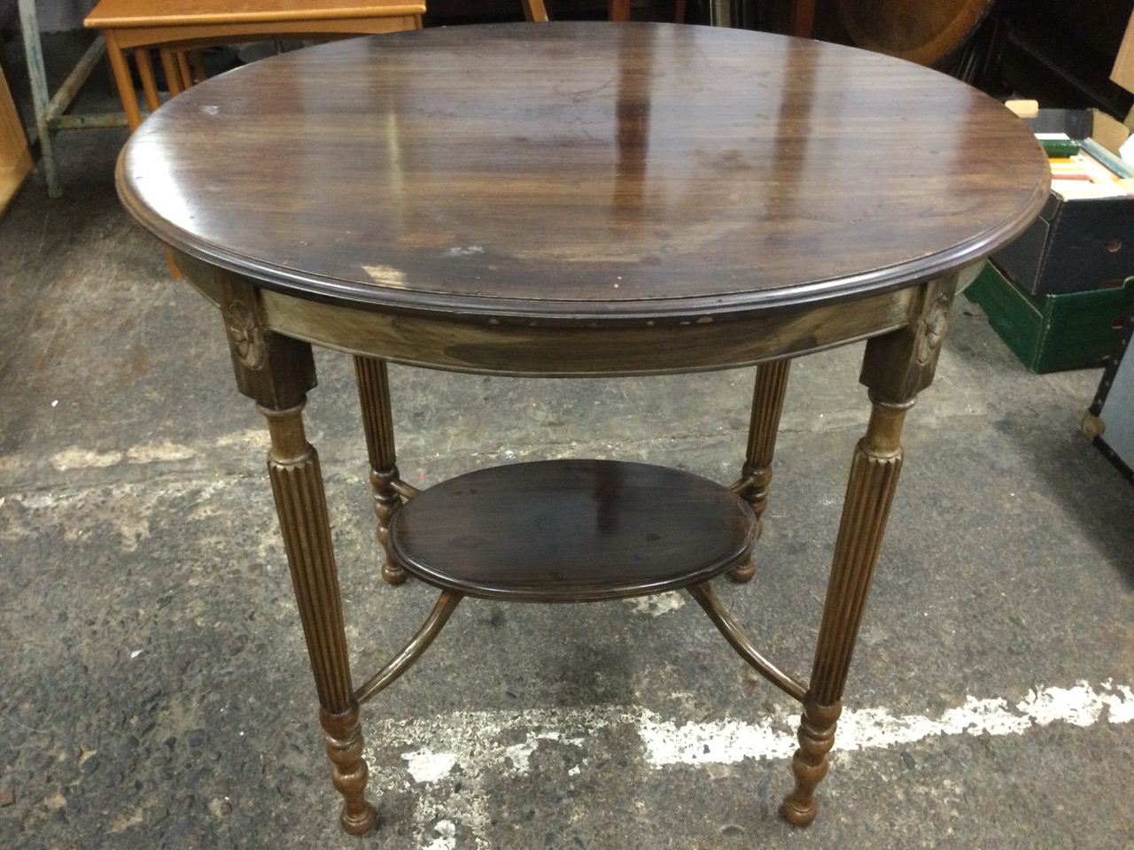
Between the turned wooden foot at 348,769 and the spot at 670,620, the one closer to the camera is the turned wooden foot at 348,769.
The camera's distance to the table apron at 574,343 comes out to 4.1 ft.
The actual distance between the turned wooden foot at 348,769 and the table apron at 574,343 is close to 2.2 ft.
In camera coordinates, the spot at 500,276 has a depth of 4.0 ft.
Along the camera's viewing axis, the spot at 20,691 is 6.1 ft out.
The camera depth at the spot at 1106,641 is 6.4 ft.
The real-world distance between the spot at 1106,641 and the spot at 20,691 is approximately 4.7 ft.
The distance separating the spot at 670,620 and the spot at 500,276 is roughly 2.9 ft.
